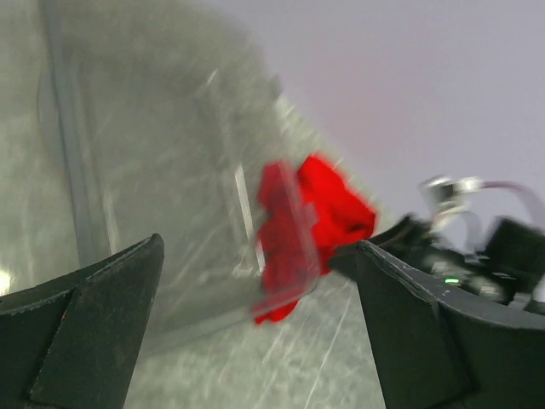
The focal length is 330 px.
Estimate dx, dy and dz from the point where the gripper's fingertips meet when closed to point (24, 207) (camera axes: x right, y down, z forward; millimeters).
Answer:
(-236, -17, 173)

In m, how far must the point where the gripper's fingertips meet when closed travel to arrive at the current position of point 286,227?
0.383

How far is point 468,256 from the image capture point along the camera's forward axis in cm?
39.7

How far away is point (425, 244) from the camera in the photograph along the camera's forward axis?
1.247 feet

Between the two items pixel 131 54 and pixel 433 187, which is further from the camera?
pixel 131 54

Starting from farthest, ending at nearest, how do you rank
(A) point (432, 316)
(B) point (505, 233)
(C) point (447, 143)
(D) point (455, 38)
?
(C) point (447, 143) → (D) point (455, 38) → (B) point (505, 233) → (A) point (432, 316)

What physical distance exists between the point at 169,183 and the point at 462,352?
1.395 feet

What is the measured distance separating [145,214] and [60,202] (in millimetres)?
92

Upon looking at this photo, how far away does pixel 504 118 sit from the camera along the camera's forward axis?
647mm

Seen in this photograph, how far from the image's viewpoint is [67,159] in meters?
0.364

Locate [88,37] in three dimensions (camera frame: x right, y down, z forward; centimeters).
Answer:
(-23.8, -21.9, 42.8)

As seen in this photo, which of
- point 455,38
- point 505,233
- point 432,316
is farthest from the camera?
point 455,38

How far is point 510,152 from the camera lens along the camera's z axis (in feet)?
2.302

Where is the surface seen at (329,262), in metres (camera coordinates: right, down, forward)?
(0.071, 0.068, 0.405)

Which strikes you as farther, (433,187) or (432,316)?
(433,187)

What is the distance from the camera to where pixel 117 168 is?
40.3 centimetres

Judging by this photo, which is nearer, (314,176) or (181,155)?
(181,155)

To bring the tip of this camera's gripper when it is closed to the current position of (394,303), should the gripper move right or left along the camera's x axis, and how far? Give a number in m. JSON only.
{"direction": "right", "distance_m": 0.044}

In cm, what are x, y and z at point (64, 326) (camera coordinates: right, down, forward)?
(-5.0, 2.9, 8.0)

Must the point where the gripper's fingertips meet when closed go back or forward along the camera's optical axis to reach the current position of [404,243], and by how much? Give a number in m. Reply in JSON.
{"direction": "forward", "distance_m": 0.224}

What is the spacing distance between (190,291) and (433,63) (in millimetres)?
567

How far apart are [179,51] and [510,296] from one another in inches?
22.49

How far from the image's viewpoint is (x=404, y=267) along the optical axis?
110 mm

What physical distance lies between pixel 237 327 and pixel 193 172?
22.6cm

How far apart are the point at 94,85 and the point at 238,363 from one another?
1.315 ft

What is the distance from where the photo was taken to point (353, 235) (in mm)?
602

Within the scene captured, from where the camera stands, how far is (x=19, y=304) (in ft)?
0.242
